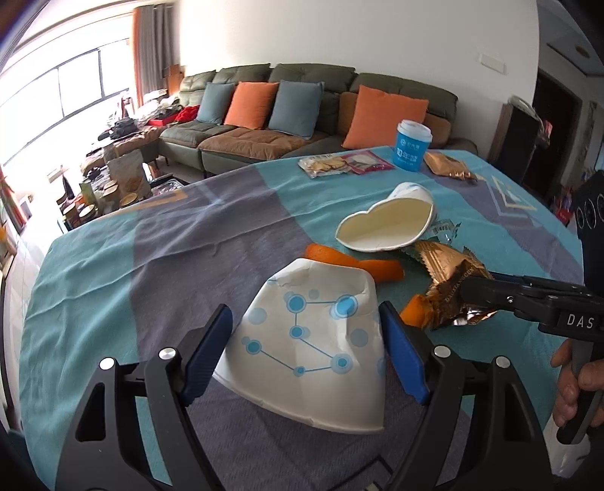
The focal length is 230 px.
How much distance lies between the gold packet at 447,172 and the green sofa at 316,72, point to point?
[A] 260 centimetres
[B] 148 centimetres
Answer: B
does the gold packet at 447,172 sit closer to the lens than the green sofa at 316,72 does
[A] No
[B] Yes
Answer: B
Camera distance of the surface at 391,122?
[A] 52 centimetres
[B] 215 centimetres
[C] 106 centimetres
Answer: C
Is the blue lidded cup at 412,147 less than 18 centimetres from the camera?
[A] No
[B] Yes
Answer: A
